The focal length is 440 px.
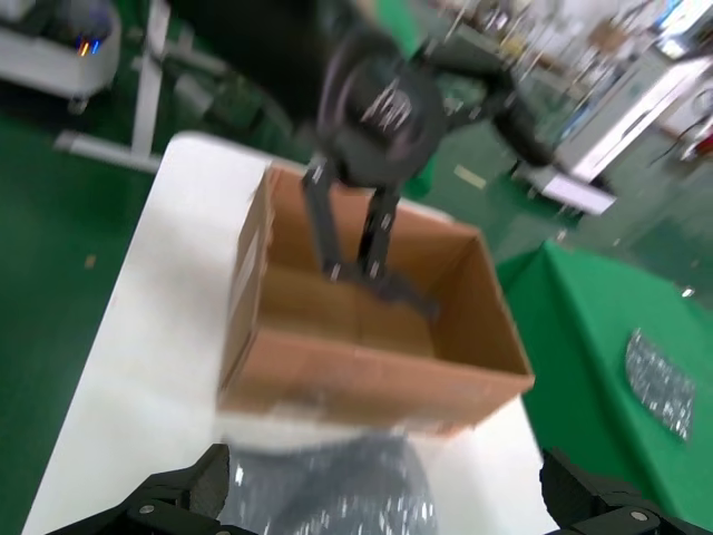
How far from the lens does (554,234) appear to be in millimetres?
2884

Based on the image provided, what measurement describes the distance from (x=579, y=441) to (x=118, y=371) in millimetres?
864

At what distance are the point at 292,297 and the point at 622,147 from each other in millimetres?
3008

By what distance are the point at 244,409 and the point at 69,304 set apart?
3.186 feet

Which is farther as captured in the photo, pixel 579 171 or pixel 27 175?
pixel 579 171

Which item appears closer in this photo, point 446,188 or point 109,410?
point 109,410

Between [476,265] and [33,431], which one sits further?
[33,431]

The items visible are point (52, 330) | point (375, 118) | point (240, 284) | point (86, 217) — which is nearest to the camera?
point (375, 118)

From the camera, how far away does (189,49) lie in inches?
87.50

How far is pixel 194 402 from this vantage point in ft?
1.51

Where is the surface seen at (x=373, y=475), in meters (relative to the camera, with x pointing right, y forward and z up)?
(0.017, 0.493, -0.232)

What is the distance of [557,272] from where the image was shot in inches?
41.61

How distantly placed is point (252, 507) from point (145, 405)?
14.8 cm

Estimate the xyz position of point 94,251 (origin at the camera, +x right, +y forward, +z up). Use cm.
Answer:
(-79.4, 129.9, 5.7)

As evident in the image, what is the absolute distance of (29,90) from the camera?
158.4 centimetres

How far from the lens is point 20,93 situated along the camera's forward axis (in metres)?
1.56

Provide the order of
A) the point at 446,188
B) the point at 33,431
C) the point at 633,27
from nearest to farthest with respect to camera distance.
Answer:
1. the point at 33,431
2. the point at 446,188
3. the point at 633,27

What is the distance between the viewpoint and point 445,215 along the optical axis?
244.0 centimetres

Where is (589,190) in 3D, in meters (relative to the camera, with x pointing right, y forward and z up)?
(1.580, 2.966, 0.550)

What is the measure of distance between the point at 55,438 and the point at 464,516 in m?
0.93

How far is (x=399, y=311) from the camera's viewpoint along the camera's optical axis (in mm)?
674

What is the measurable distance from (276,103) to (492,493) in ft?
1.76

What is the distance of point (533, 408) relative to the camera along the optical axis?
3.324 ft
